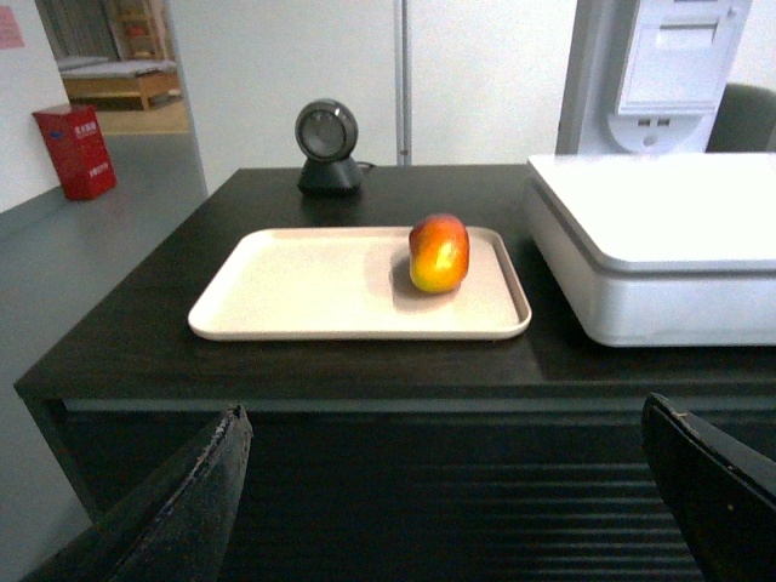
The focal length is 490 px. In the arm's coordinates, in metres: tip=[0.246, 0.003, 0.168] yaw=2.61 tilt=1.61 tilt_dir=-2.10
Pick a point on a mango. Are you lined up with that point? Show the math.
Mango: at (439, 254)
Where the gripper would land, going straight down: below the image
Offset right in the image ~ 0.028 m
Offset up in the image ~ 0.339 m
Image right, in the arm's axes = (cos(yaw), sin(yaw)) = (cos(2.61), sin(2.61)) = (-0.862, 0.507)
Image up, in the arm's axes = (-sin(yaw), cos(yaw)) = (-0.507, -0.862)
Move = offset right * image right + offset up * image up = 0.028 * (-0.862, 0.507) + 0.339 * (-0.507, -0.862) = (-0.196, -0.278) m
New position = tip + move = (0.246, 0.003) + (-0.196, -0.278) = (0.050, -0.275) m
Distance to move = sqrt((-0.196)**2 + (-0.278)**2) = 0.340 m
Lined up (within 0.02 m)? 0.340 >= 0.02, so no
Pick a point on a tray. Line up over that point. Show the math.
Tray: at (302, 297)
Where the gripper would land, going straight down: below the image
Offset right in the image ~ -0.104 m
Offset up in the image ~ 0.344 m
Image right, in the arm's axes = (cos(yaw), sin(yaw)) = (cos(2.61), sin(2.61)) = (-0.862, 0.507)
Image up, in the arm's axes = (-sin(yaw), cos(yaw)) = (-0.507, -0.862)
Move = offset right * image right + offset up * image up = -0.104 * (-0.862, 0.507) + 0.344 * (-0.507, -0.862) = (-0.085, -0.349) m
New position = tip + move = (0.246, 0.003) + (-0.085, -0.349) = (0.161, -0.346) m
Distance to move = sqrt((-0.085)**2 + (-0.349)**2) = 0.359 m
Lined up to begin with (within 0.02 m)? 0.359 >= 0.02, so no
